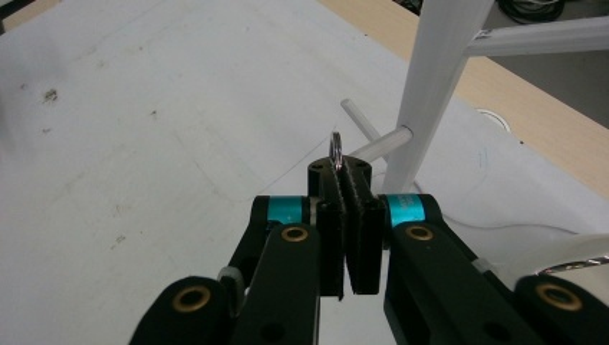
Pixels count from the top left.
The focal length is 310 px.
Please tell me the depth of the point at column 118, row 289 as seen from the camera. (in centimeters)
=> Looks like 27.8cm.
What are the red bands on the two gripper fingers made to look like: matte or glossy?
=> The bands are teal, not red.
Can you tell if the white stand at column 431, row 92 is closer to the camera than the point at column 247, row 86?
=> Yes.
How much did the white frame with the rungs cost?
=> The photo cannot show its price.
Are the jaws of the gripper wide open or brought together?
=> They are brought together.
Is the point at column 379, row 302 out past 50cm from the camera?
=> No.
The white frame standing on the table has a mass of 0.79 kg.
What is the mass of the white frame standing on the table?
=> 0.79 kg
